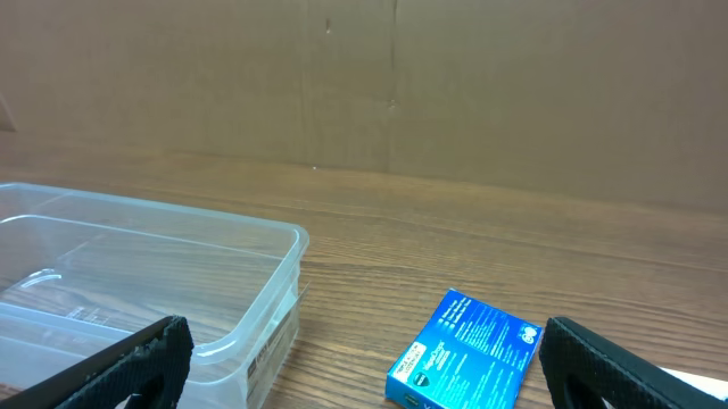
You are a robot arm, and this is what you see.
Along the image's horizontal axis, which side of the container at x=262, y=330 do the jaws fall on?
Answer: right
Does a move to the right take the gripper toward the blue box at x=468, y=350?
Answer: yes
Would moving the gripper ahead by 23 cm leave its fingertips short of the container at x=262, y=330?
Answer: no
